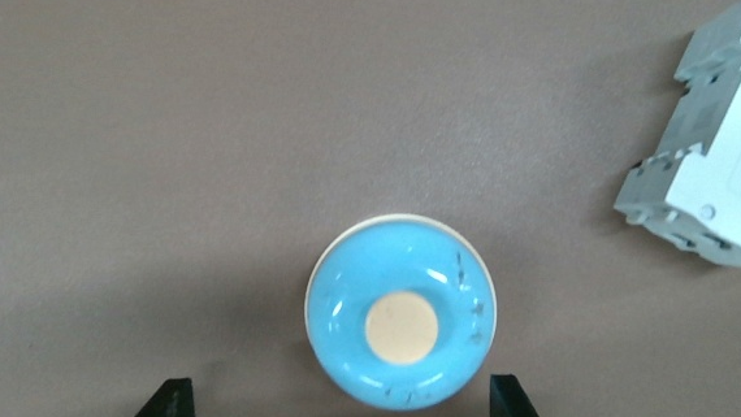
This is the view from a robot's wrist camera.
My fingers vs the white breaker block located at 723,150: how far apart, left to right?
right by 11.1 centimetres
lateral offset of the blue bell located at 398,329 from the gripper fingers?
right by 1.7 centimetres
